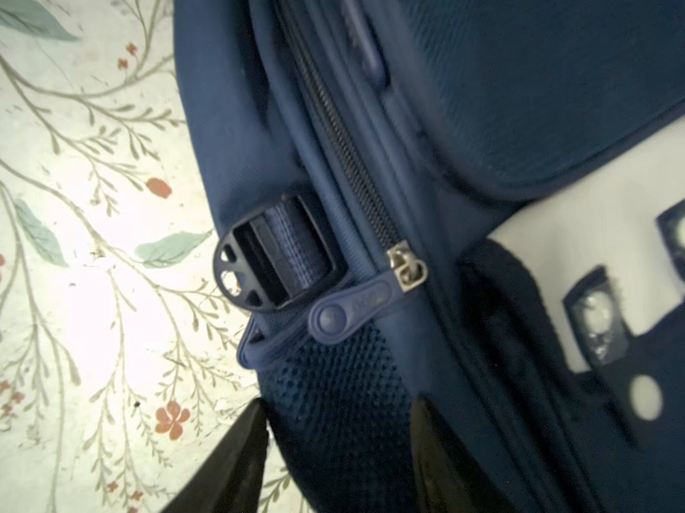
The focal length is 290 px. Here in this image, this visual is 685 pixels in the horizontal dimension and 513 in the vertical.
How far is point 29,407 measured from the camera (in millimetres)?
111

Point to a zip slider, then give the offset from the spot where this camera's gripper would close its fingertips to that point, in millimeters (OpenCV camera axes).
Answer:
(408, 269), offset (22, -45, -4)

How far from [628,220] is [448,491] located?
110 mm

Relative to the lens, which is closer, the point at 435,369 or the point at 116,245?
the point at 435,369

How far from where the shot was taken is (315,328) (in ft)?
0.283

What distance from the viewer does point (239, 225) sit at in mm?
85

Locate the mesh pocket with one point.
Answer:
[338,382]

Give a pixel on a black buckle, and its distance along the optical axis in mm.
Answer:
(266,257), 88 mm

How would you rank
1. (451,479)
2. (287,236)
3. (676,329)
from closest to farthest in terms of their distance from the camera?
(451,479) → (287,236) → (676,329)

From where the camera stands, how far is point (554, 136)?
0.316 ft

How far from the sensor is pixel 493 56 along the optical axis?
0.091 meters

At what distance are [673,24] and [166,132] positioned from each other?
0.637 ft

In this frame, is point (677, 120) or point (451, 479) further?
point (677, 120)

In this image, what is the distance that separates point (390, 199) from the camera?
0.303ft

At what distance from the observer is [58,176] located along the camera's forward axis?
0.109m

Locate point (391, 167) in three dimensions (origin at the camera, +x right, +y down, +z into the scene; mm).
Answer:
(16, -27, 91)

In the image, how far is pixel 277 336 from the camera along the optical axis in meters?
0.091

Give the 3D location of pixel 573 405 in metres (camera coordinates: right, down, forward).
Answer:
(0.077, 0.046, 0.097)

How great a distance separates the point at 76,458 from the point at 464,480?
145 millimetres

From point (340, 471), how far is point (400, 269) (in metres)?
0.061
